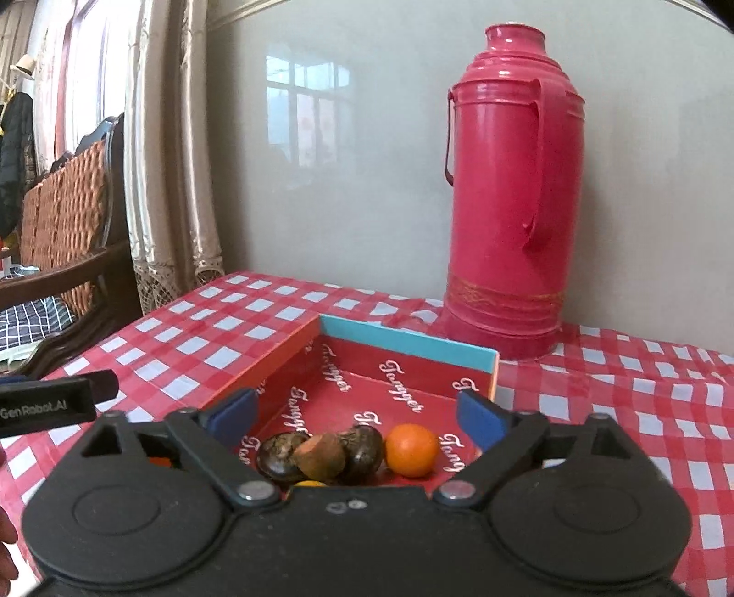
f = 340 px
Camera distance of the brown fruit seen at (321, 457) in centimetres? roughly 17.7 cm
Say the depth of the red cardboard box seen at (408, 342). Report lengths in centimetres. roughly 29.2 cm
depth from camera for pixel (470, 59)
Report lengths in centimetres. roughly 35.7 cm
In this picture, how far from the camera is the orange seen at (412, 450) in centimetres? roughly 20.0 cm
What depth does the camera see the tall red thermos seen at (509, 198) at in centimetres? roughly 27.9 cm
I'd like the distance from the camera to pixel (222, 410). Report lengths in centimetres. roughly 10.6 cm
